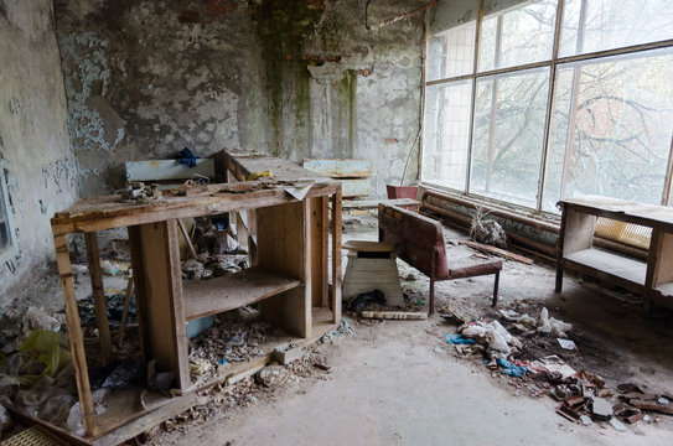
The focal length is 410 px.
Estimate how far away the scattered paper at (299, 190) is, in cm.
274.2
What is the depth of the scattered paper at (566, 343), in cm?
323.7
